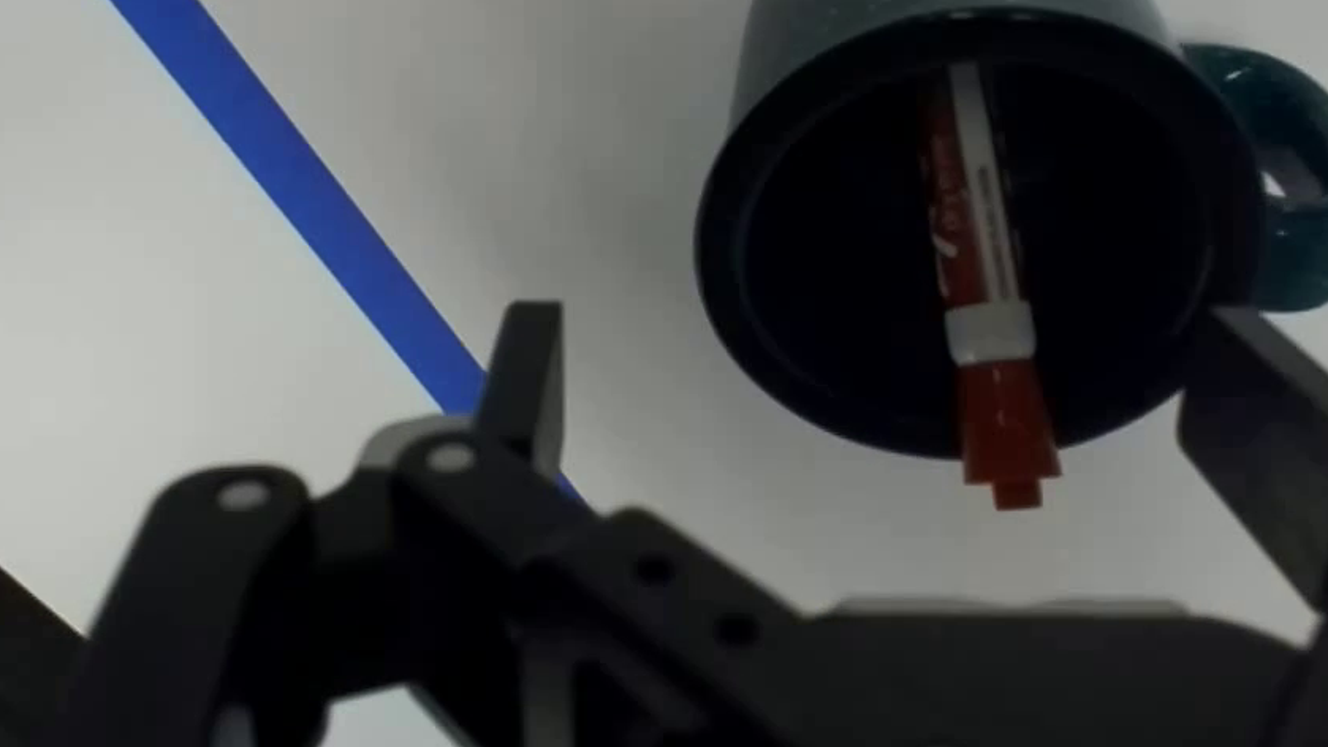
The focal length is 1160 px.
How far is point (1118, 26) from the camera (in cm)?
18.4
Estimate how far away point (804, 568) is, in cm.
40.5
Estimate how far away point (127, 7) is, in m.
0.313
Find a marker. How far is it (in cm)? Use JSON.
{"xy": [983, 287], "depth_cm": 22.5}
